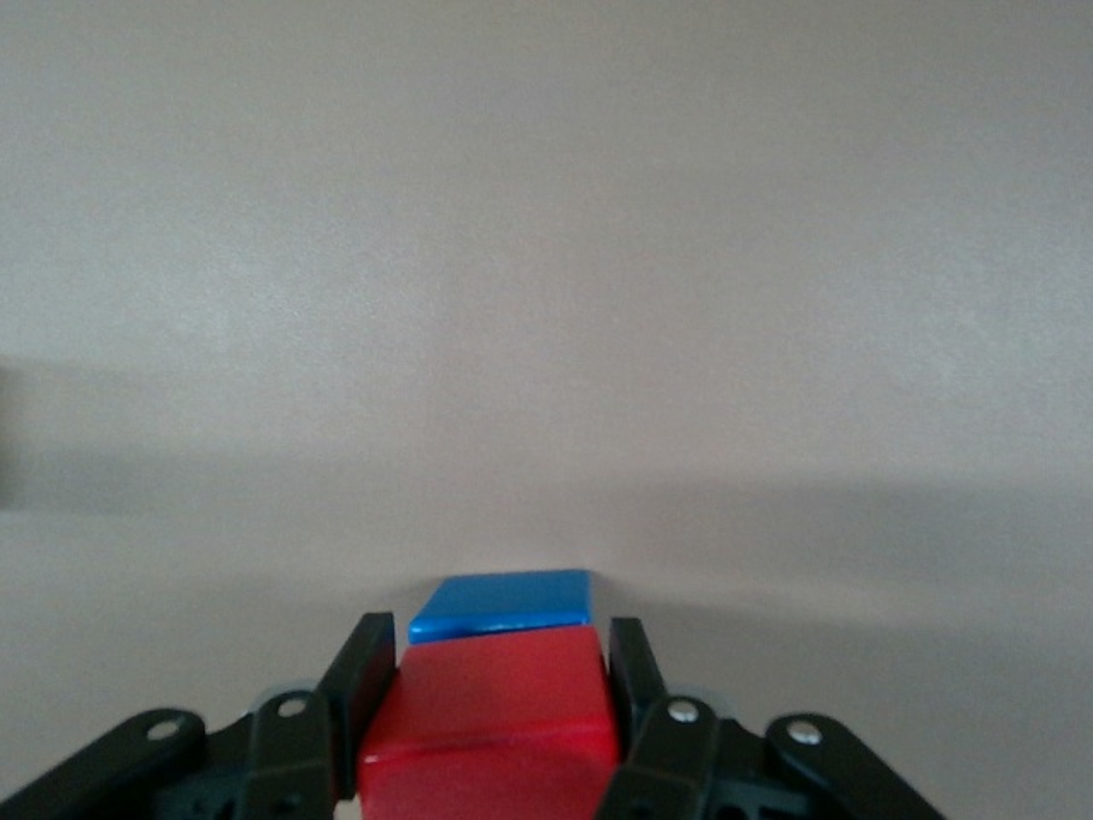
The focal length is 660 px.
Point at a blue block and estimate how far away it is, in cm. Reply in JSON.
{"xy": [506, 605], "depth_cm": 19.0}
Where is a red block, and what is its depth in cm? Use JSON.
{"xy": [490, 726], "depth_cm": 12.3}
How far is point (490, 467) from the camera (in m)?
0.226
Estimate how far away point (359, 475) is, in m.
0.228
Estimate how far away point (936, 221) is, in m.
0.216
